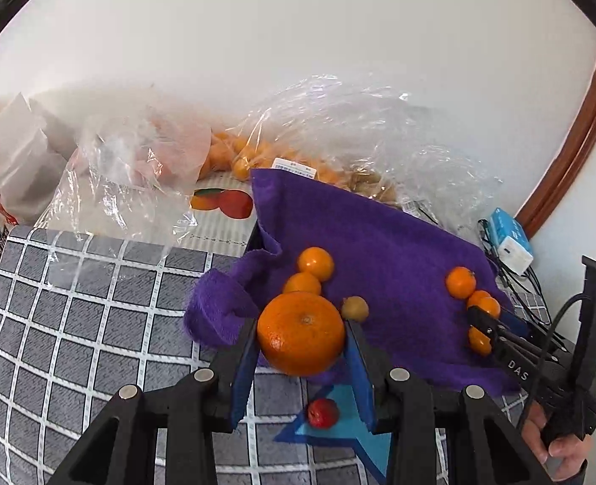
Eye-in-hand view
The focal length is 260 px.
> Which is farther from the spot the photo was taken from, the towel at (x=373, y=241) or the orange at (x=301, y=332)?
[a] the orange
[b] the towel
b
> Which is farther from the spot the photo was taken from, pixel (x=294, y=100) or pixel (x=96, y=124)?
[a] pixel (x=96, y=124)
[b] pixel (x=294, y=100)
b
> Which is farther from the spot the photo was taken from, pixel (x=479, y=205) or pixel (x=437, y=364)?
[a] pixel (x=479, y=205)
[b] pixel (x=437, y=364)
a
> Which is farther from the spot the photo was taken from, pixel (x=233, y=188) or pixel (x=120, y=437)?
[a] pixel (x=120, y=437)
[b] pixel (x=233, y=188)
b
> Give me the direct distance from the orange at (x=301, y=332) to the towel at (x=373, y=241).
[a] 11.0 cm
[b] 5.1 cm
[c] 23.6 cm
[d] 2.4 cm
c
> i need the depth for pixel (x=484, y=152)
[a] 19.3 cm
[b] 40.7 cm
b
